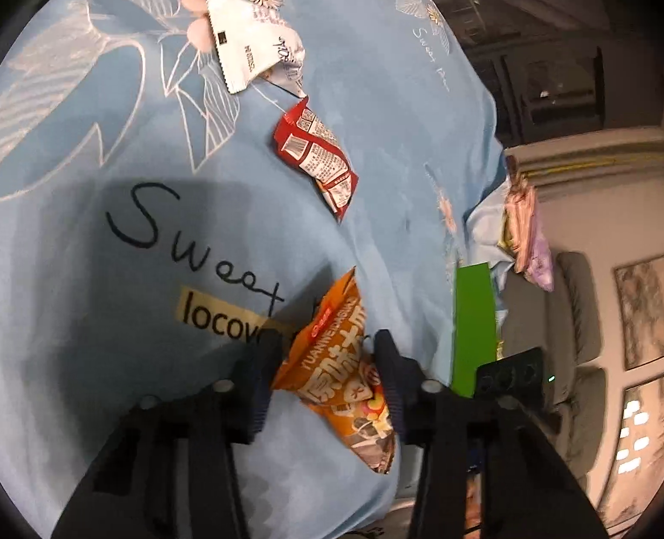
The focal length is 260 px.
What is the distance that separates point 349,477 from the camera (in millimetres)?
136

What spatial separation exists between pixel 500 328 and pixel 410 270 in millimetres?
735

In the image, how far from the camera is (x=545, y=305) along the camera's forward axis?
2.774ft

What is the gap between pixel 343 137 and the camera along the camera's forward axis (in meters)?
0.206

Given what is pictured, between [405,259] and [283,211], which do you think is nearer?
[283,211]

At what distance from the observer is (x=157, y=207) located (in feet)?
0.264

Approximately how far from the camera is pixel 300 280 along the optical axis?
13.9 cm

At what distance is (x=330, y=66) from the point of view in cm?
21.7

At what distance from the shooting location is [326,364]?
106 mm

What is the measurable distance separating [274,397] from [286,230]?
84 mm

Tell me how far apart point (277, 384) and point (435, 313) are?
26.9 centimetres

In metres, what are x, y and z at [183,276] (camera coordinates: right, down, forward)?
(-0.055, 0.002, 0.087)

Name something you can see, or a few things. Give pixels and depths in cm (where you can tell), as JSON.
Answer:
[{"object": "white packet", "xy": [249, 48]}, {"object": "red packet", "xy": [317, 159], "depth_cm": 15.5}, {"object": "green box", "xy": [475, 329], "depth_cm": 35.6}, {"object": "orange snack packet", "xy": [330, 367], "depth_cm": 10.7}, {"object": "light blue printed cloth", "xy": [117, 163], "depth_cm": 6.6}]

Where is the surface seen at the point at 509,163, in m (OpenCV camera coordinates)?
(0.574, -0.344, 0.652)

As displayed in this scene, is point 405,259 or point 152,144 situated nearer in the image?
point 152,144

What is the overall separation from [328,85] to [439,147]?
0.449 meters

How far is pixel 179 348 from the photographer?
80mm

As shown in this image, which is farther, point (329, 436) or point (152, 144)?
point (329, 436)
